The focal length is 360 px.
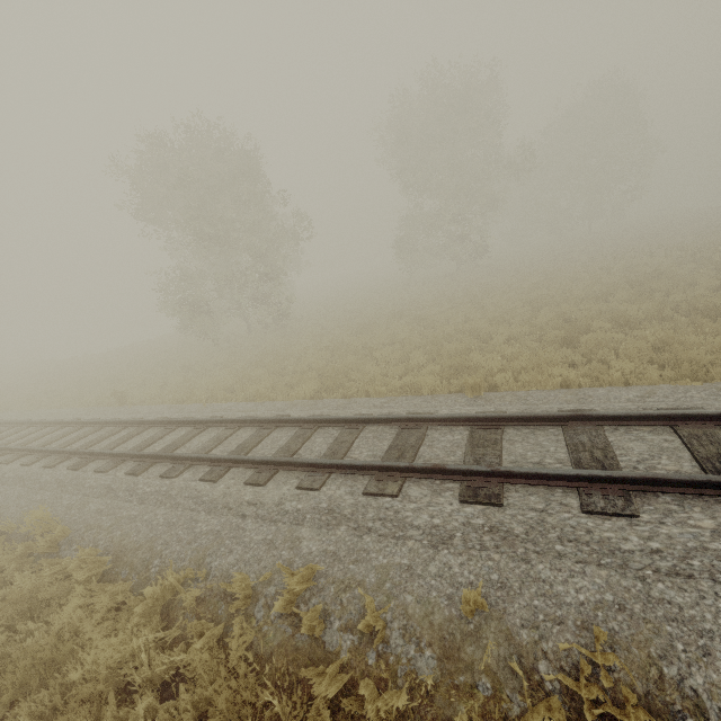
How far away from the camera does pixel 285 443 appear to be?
7.27m

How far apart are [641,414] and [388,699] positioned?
499cm

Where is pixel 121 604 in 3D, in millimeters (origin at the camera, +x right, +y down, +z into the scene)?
(-3315, 3378, 4992)

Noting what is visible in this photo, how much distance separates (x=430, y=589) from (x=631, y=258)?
22.5 metres

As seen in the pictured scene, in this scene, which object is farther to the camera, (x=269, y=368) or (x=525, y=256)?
(x=525, y=256)

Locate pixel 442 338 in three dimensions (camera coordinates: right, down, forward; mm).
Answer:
(3213, -864, 14180)

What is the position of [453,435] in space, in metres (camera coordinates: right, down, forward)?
(1.63, 1.31, 6.32)

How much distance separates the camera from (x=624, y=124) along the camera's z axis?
1288 inches

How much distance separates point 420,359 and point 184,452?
716cm

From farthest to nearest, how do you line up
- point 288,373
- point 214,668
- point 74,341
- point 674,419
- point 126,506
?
point 74,341 → point 288,373 → point 126,506 → point 674,419 → point 214,668

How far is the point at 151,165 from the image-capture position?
20359 millimetres

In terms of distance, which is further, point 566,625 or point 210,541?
point 210,541

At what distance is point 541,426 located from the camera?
19.7 feet

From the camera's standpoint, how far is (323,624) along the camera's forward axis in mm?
3906

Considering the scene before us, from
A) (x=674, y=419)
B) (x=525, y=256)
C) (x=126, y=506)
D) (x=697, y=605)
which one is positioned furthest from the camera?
(x=525, y=256)

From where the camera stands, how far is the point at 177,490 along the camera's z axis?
259 inches

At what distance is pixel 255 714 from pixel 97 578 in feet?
11.2

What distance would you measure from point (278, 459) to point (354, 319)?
1507 cm

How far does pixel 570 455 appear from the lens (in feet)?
16.6

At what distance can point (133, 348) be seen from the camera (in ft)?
100

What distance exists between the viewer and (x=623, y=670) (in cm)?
289

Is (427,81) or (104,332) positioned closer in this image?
(427,81)

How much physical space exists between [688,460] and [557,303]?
11.6 m
